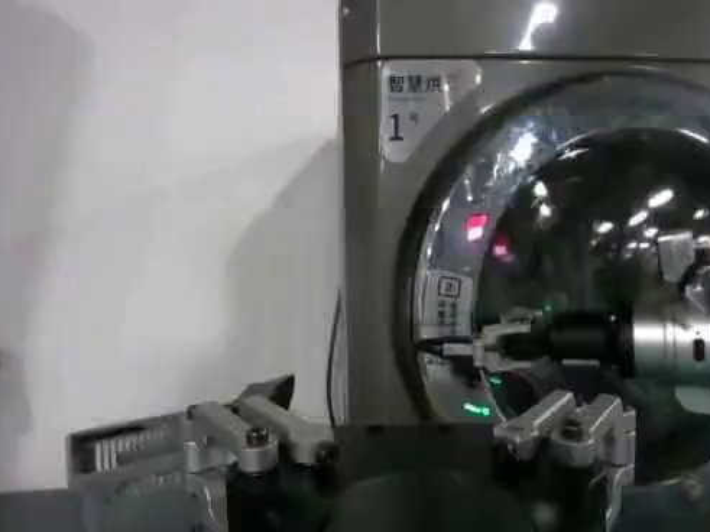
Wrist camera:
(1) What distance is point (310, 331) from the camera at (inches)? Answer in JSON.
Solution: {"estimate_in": 51.4}
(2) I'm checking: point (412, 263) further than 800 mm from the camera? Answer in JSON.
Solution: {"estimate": false}
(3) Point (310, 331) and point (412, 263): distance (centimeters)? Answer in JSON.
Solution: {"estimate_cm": 79.3}
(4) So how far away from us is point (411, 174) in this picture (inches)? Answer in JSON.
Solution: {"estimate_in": 22.4}
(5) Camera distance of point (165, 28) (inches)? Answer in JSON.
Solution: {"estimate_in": 50.7}
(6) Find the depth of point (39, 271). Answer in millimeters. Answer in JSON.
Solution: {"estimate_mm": 1285}
